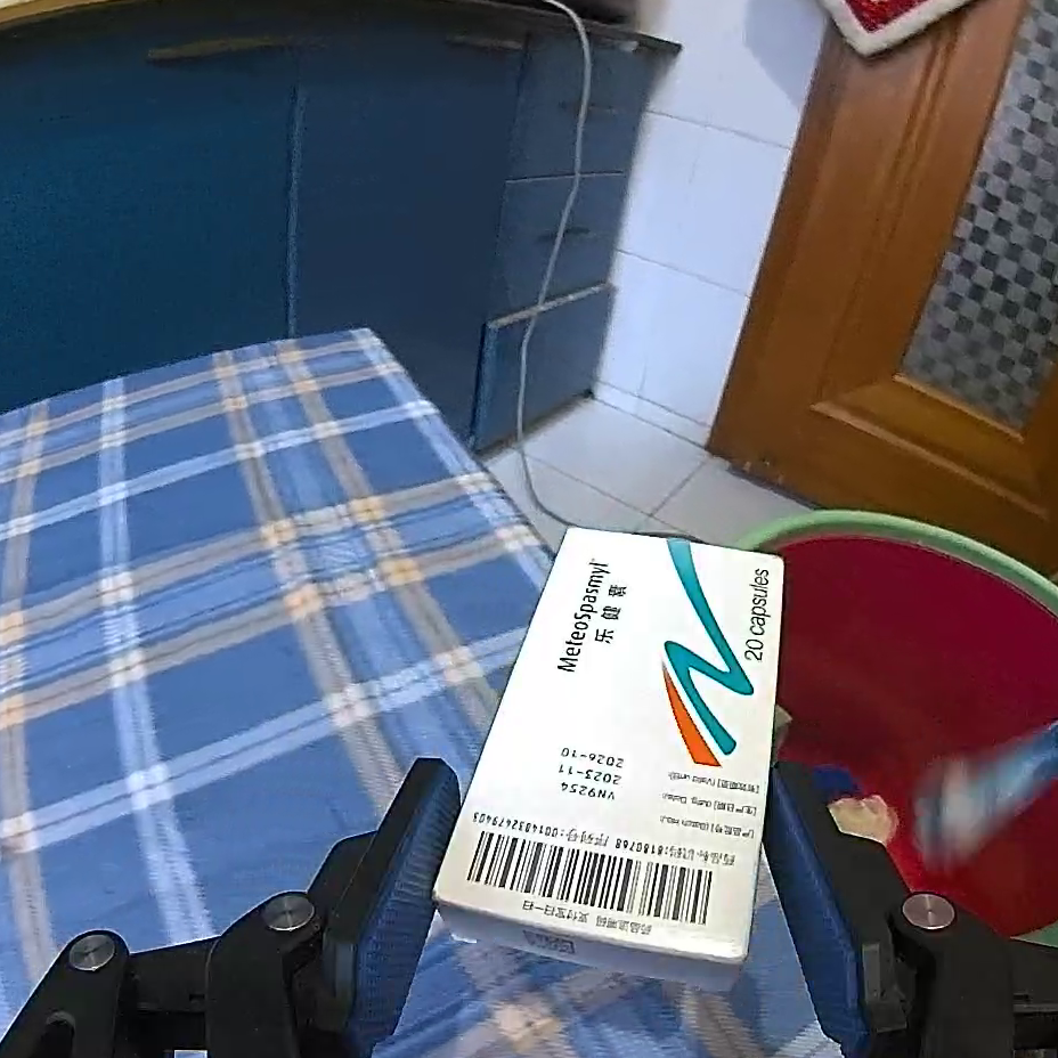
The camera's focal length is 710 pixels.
Of the wood door and the blue check cloth, the shallower in depth is the blue check cloth.
The white pill box has a depth from the camera of 4.7 inches.
The white pill box is approximately 1.9 inches in width.
